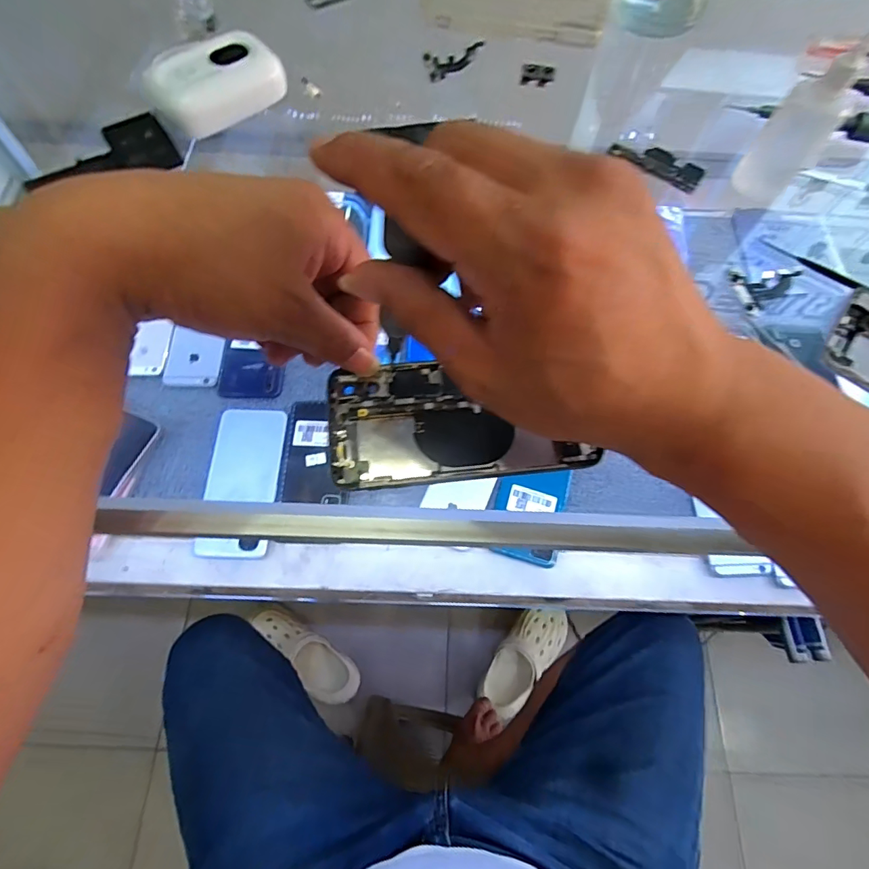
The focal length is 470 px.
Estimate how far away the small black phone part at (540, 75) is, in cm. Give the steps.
Edge pixels: (520, 75), (555, 75)
Real span ≈ 2.8 cm
Span in the image = 555 − 520 = 35 px
Distance from the camera = focal length × real span ÷ span in the image = 470 × 2.8 ÷ 35 = 37.6 cm
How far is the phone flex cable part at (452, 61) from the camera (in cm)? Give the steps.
Edge pixels: (422, 59), (484, 45)
Real span ≈ 5.0 cm
Span in the image = √((484 − 422)² + (59 − 45)²) = 64 px
Distance from the camera = focal length × real span ÷ span in the image = 470 × 5.0 ÷ 64 = 36.7 cm
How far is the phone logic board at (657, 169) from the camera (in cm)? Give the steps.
Edge pixels: (613, 144), (698, 186)
Real span ≈ 6.7 cm
Span in the image = √((698 − 613)² + (186 − 144)²) = 95 px
Distance from the camera = focal length × real span ÷ span in the image = 470 × 6.7 ÷ 95 = 33.1 cm
